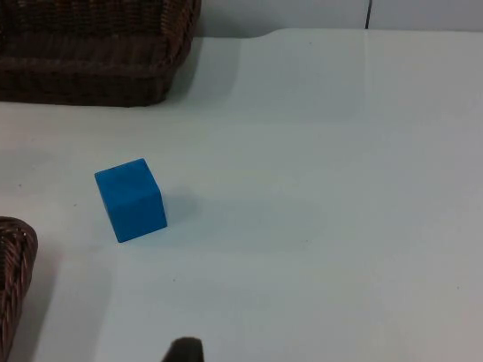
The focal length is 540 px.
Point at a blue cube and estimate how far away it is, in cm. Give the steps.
Position in the image: (131, 193)
Endpoints: (120, 165), (144, 234)
Apparent size = sqrt((144 - 120)**2 + (234 - 165)**2) = 73 px
Real size ~ 6.8 cm
Distance from the camera = focal length * real size / apparent size = 540 * 6.8 / 73 = 50.3 cm
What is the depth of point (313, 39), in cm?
71.7
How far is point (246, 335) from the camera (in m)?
0.43
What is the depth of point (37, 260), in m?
0.50
